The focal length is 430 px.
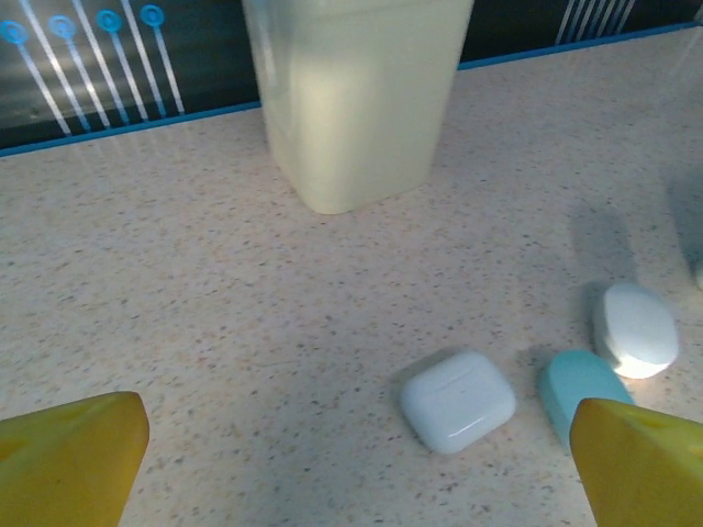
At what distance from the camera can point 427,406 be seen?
0.225 meters

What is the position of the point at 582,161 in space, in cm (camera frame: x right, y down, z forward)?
(21.7, -9.5, 39.8)

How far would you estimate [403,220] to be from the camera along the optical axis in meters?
0.342

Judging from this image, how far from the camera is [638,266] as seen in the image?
317 millimetres

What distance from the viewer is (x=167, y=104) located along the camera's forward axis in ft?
1.450

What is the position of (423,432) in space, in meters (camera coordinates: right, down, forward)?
(0.038, 0.088, 0.223)

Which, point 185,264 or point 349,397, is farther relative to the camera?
point 185,264

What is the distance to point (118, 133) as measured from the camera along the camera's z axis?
16.94 inches

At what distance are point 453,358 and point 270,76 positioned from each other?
226mm

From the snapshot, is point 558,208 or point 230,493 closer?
point 230,493

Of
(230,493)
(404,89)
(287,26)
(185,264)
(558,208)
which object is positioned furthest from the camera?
(558,208)

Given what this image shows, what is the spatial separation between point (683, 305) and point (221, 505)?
0.321 meters

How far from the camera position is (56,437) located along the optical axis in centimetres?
6.8

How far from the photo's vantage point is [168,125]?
0.422 metres

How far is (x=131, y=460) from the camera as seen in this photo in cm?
8.9

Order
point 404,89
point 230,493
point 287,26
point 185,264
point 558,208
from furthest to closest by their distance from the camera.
point 558,208 > point 185,264 > point 404,89 > point 287,26 > point 230,493

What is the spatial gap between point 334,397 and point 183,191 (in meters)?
0.221

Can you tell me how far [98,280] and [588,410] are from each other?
30.9 cm

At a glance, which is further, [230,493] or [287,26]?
[287,26]

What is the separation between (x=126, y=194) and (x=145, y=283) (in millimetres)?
102

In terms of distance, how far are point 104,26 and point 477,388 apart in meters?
0.424

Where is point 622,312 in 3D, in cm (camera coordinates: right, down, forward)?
(16.6, 3.0, 25.9)

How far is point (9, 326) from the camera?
272mm
